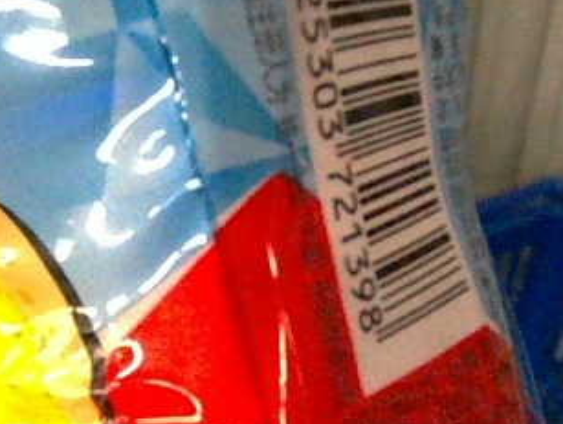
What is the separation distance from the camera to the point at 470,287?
0.224 ft

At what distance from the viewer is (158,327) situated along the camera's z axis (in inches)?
2.36

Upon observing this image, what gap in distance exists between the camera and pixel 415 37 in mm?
68

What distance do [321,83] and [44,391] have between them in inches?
1.41

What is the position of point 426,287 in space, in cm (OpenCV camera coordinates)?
(1.3, 0.7, 6.6)

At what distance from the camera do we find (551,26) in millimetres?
497

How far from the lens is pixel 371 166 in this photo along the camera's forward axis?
0.065 m

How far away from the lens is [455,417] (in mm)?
64

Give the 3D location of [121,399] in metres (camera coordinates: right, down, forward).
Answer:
(-0.014, 0.016, 0.060)

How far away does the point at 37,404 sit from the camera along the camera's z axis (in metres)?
0.062

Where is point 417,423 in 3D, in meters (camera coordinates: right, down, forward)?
(0.012, 0.018, 0.063)

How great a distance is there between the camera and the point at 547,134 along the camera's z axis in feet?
1.808

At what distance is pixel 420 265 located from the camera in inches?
2.59
